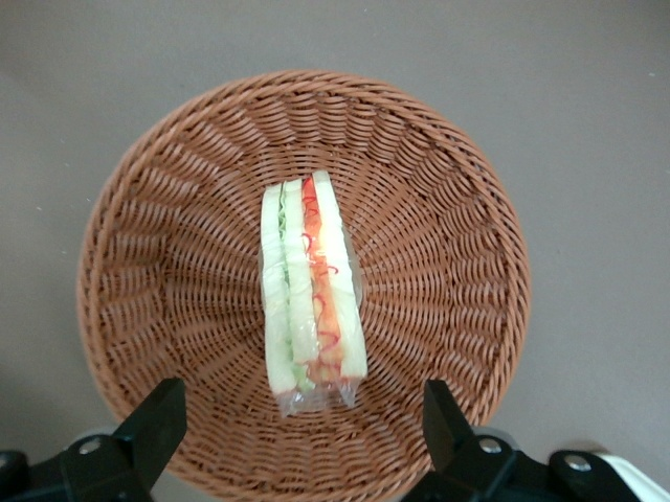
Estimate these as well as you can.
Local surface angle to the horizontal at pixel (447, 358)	61 degrees
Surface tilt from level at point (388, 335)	6 degrees
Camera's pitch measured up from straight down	5 degrees
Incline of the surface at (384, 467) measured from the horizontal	54 degrees
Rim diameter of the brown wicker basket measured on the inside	26.8 centimetres
